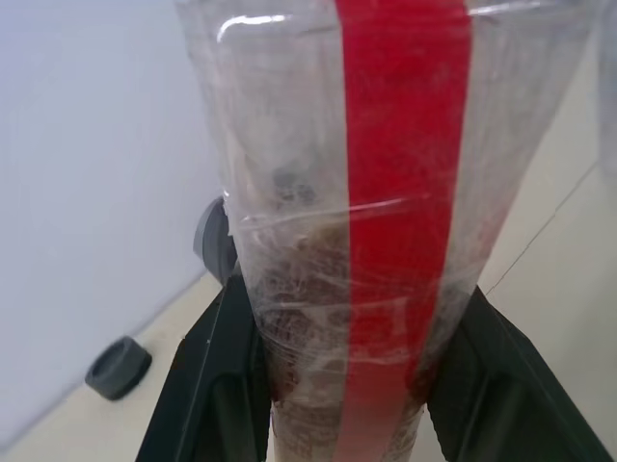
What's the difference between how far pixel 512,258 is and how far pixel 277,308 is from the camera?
roughly 22.2 centimetres
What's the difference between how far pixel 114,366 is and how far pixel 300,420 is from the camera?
roughly 35.4 centimetres
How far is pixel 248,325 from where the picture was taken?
roughly 6.2 centimetres
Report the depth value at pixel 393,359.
roughly 6.2 centimetres
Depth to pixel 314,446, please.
roughly 7.4 centimetres
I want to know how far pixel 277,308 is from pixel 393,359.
roughly 2.1 centimetres
